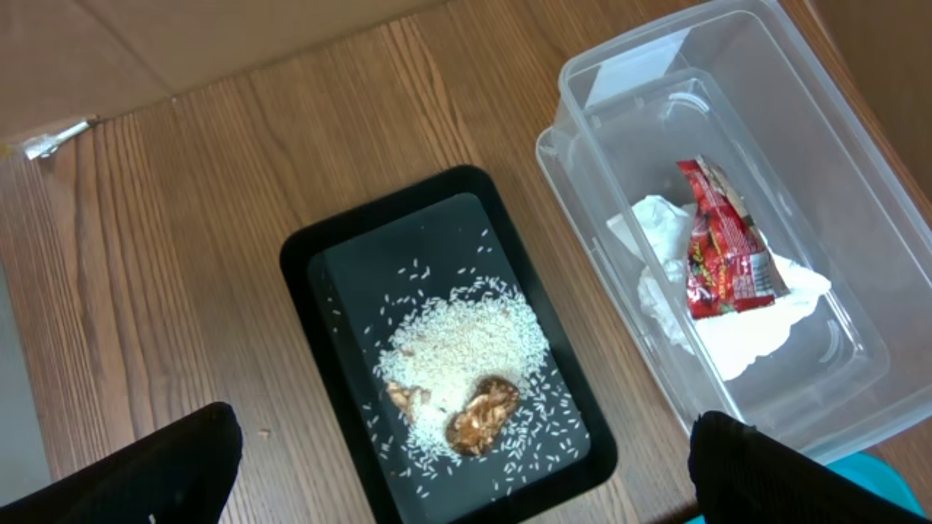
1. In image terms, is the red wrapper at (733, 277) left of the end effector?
No
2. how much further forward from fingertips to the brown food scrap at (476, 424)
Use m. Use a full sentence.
In the pointing direction, the distance still to close between the jaws and the brown food scrap at (476, 424) is 0.214 m.
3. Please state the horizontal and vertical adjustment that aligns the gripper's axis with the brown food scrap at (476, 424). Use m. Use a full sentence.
The sideways and vertical offset from the gripper's axis to the brown food scrap at (476, 424) is 0.007 m right and 0.211 m down.
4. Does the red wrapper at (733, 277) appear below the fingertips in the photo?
No.
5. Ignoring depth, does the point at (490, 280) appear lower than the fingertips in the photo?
No.
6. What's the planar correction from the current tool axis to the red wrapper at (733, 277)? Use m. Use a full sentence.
The in-plane displacement from the gripper axis to the red wrapper at (733, 277) amounts to 0.203 m right and 0.095 m down.
